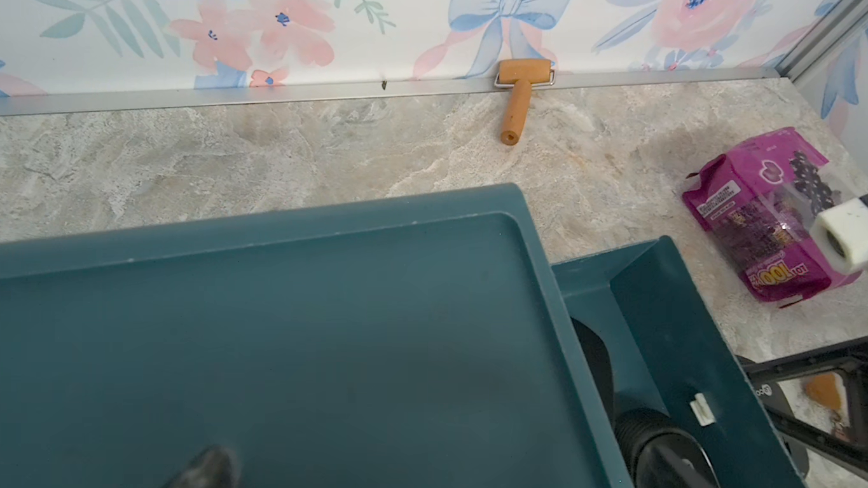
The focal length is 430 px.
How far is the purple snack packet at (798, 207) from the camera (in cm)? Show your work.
Physical size: about 12.9 cm
Opposite edges: (729, 259), (836, 179)
Size in pixels = sqrt((836 - 729)^2 + (259 - 179)^2) = 134 px
Depth = focal length * physical size / size in pixels = 430 * 12.9 / 134 = 41.4 cm
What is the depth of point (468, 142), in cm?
45.2
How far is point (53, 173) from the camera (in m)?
0.35
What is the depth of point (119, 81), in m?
0.41
